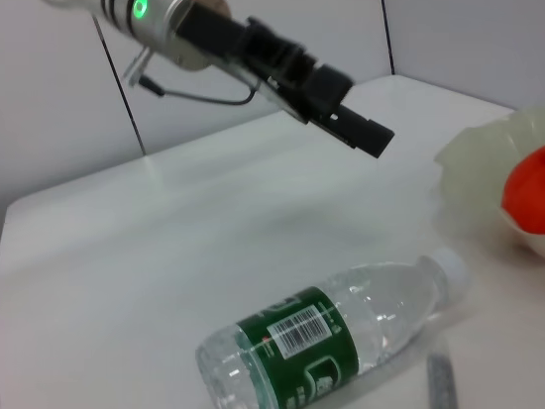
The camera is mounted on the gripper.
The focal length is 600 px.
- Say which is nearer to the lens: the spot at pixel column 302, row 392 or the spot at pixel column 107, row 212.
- the spot at pixel column 302, row 392
